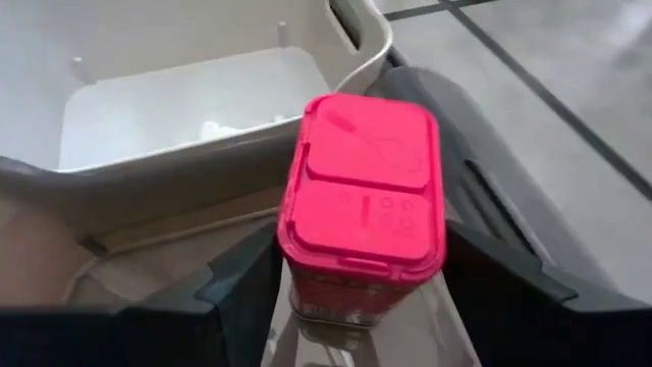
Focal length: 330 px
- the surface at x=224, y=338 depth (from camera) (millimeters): 61
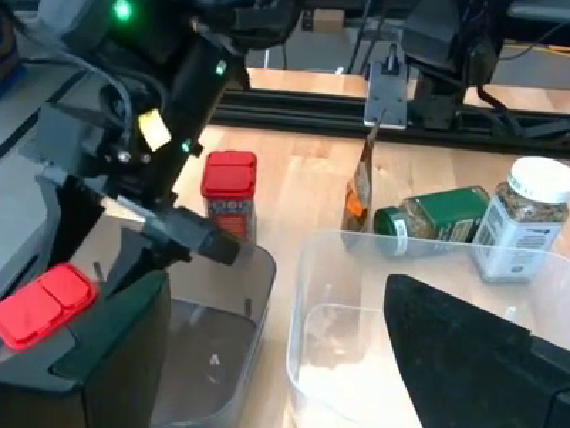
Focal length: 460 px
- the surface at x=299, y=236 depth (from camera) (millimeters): 465
